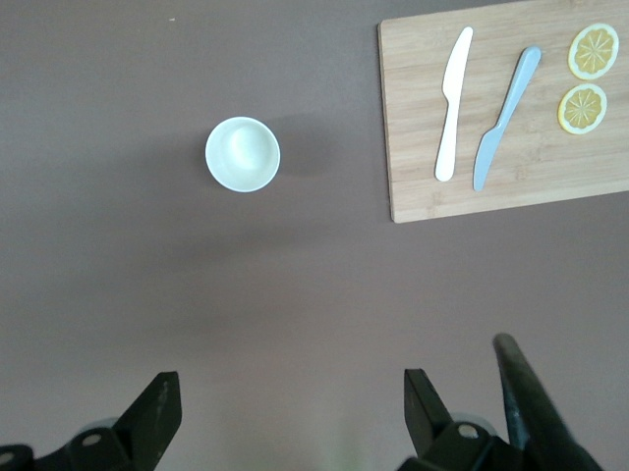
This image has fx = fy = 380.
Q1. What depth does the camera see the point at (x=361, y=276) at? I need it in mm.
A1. ~524 mm

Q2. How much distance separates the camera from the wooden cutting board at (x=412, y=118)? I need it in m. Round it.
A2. ~0.45 m

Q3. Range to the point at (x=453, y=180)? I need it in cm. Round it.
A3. ~48 cm

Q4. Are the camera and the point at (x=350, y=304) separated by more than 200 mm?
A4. Yes

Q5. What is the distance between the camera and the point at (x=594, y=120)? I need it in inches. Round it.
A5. ~18 in

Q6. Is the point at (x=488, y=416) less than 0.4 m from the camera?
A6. No

